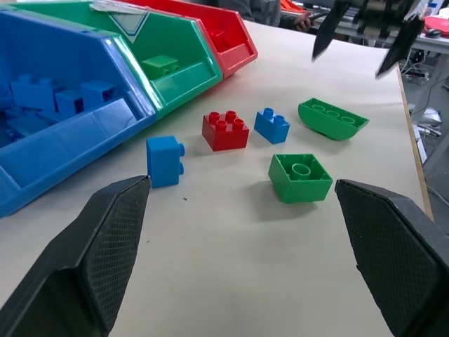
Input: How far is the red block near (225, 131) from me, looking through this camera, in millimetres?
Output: 234 mm.
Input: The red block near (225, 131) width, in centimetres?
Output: Approximately 4.2 cm.
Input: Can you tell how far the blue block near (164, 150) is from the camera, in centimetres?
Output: Approximately 18.1 cm.
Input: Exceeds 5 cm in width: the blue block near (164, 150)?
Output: No.
